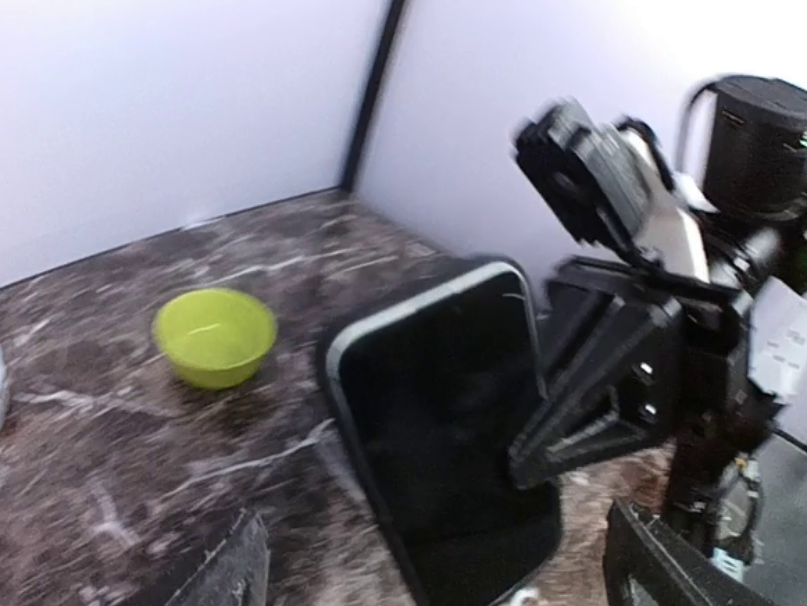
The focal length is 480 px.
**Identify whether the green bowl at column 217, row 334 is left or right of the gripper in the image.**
Left

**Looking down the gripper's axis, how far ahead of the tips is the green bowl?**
13.1 inches

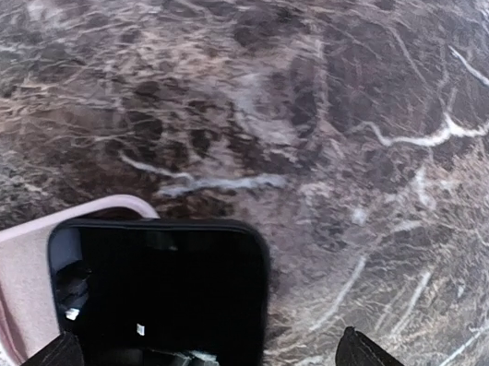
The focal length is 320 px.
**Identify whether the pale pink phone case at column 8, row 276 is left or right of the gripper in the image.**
Left

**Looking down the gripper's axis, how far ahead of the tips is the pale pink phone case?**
0.6 inches

